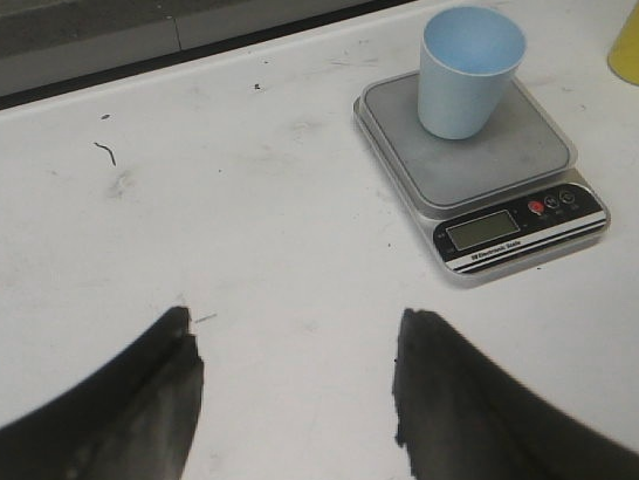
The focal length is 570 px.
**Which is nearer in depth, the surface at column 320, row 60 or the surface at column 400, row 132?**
the surface at column 400, row 132

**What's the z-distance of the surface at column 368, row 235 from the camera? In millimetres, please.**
roughly 471 mm

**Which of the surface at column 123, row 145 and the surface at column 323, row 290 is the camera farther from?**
the surface at column 123, row 145

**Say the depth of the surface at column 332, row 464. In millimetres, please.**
roughly 378 mm

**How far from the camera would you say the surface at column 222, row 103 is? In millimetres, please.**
roughly 547 mm

